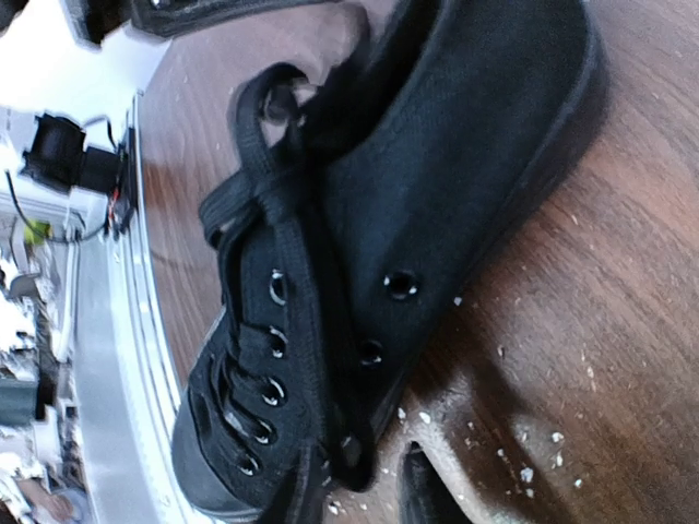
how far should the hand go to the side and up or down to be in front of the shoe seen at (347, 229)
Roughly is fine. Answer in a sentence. The move is 0 cm to the left and 6 cm up.
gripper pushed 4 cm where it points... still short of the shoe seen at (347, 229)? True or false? False.
